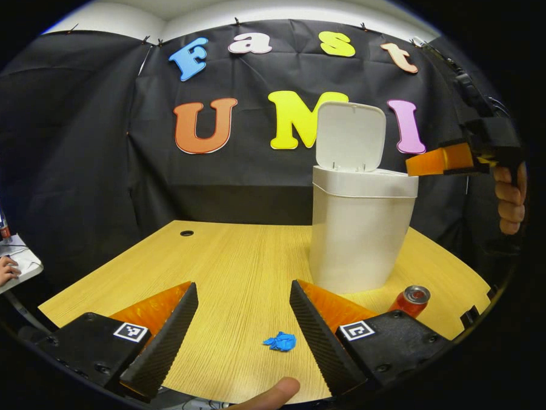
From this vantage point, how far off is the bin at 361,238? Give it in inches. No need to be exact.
Roughly 11 inches.
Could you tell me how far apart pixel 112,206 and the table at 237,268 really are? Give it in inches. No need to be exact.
Roughly 27 inches.
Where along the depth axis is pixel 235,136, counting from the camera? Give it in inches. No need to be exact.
Roughly 29 inches.
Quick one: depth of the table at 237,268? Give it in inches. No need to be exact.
Roughly 17 inches.
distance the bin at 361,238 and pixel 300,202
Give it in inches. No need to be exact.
Roughly 19 inches.
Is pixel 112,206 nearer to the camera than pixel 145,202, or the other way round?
Pixel 112,206.
